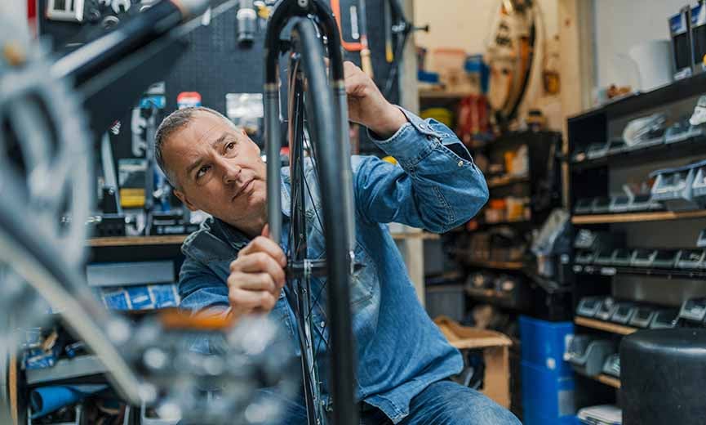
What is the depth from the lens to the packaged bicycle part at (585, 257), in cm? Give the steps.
Edges: (573, 258), (594, 257)
Actual size parallel to the image plane ~ 11.4 cm
Apparent size = sqrt((594 - 573)**2 + (258 - 257)**2) = 21 px
Focal length ~ 640 px
Depth = focal length * actual size / apparent size = 640 * 11.4 / 21 = 347.4 cm
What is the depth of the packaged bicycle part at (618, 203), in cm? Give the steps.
Edges: (609, 203), (630, 203)
Actual size parallel to the image plane ~ 10.2 cm
Apparent size = 630 - 609 = 21 px
Depth = focal length * actual size / apparent size = 640 * 10.2 / 21 = 310.9 cm
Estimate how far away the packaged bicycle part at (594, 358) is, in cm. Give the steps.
Edges: (567, 351), (616, 351)
Actual size parallel to the image plane ~ 25.1 cm
Apparent size = 616 - 567 = 49 px
Depth = focal length * actual size / apparent size = 640 * 25.1 / 49 = 327.8 cm
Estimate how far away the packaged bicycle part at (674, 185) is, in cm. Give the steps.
Edges: (650, 190), (704, 190)
Actual size parallel to the image plane ~ 22.5 cm
Apparent size = 704 - 650 = 54 px
Depth = focal length * actual size / apparent size = 640 * 22.5 / 54 = 266.7 cm
